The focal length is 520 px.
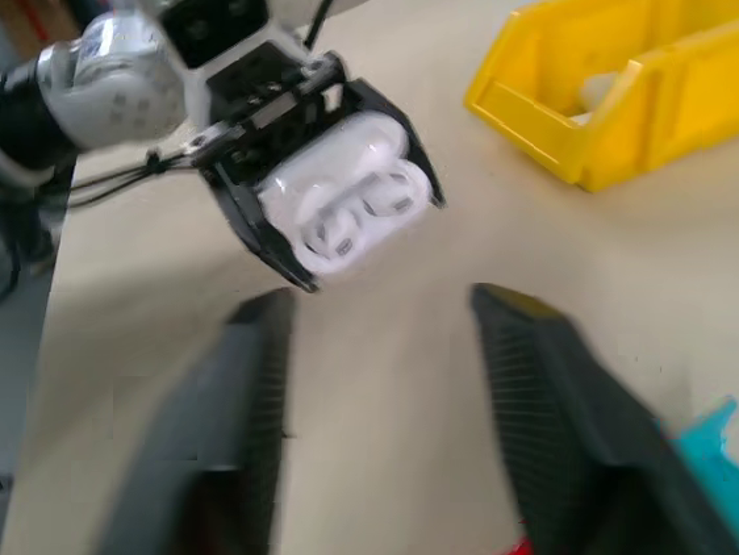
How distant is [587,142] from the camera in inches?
11.34

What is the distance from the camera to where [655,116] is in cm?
29.0

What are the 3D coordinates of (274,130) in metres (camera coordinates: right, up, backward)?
(-0.042, 0.064, -0.223)

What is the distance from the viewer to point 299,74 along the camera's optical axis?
216mm

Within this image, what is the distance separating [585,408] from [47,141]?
0.32 m

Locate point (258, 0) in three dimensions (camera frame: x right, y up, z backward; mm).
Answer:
(-43, 106, -194)

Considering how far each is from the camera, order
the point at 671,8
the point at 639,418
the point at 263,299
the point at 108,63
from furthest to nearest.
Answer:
the point at 671,8 → the point at 108,63 → the point at 263,299 → the point at 639,418

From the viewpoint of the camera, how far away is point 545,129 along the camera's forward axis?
31.6 cm

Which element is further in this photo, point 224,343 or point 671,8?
point 671,8

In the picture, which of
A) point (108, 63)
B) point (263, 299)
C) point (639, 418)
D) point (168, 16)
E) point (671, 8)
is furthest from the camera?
point (671, 8)

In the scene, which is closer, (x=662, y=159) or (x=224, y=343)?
(x=224, y=343)

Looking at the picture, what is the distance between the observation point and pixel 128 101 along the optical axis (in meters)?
0.28

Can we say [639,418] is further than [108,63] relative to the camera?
No

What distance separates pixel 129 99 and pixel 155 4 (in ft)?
0.37

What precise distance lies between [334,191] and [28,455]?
0.23m

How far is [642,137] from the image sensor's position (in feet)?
0.99

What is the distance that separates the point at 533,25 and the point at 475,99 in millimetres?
63

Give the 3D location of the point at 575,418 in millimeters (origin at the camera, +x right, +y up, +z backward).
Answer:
(25, -17, -63)

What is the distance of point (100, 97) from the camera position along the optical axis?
0.27 meters

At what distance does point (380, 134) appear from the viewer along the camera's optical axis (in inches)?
7.10

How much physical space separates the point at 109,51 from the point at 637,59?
0.28 meters

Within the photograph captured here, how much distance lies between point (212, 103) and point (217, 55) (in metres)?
0.02

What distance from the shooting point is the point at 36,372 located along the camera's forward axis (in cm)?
31.0
